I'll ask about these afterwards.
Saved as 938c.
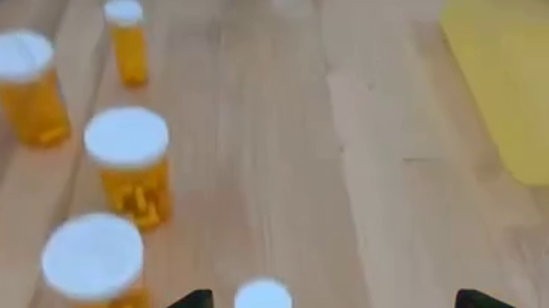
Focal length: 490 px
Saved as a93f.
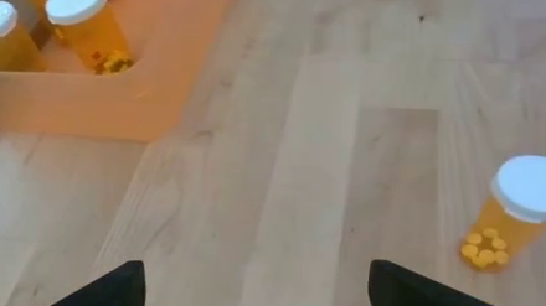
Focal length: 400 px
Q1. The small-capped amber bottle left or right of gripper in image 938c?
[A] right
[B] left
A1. [B] left

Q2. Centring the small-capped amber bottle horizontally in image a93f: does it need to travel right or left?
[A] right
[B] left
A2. [B] left

